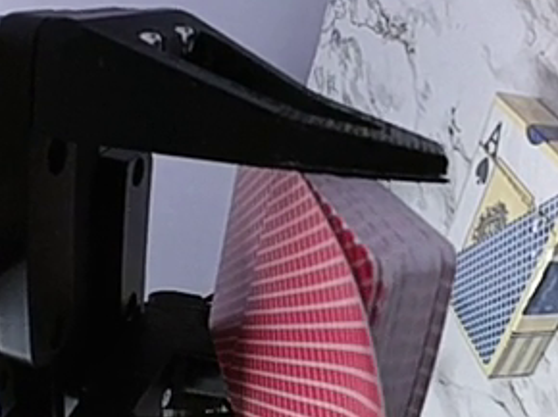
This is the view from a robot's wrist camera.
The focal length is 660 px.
relative depth point (x=399, y=18) wrt point (x=360, y=306) = 0.294 metres
depth reading for point (x=543, y=204) = 0.209 metres
nearest pick (point (x=355, y=75), point (x=249, y=183)) = point (x=249, y=183)
point (x=355, y=75)–point (x=360, y=306) distance = 0.383 metres
point (x=114, y=229) distance to camera = 0.167 metres
point (x=387, y=254) depth from viewpoint = 0.090 metres
distance between point (x=114, y=229) and point (x=399, y=18) = 0.271 metres
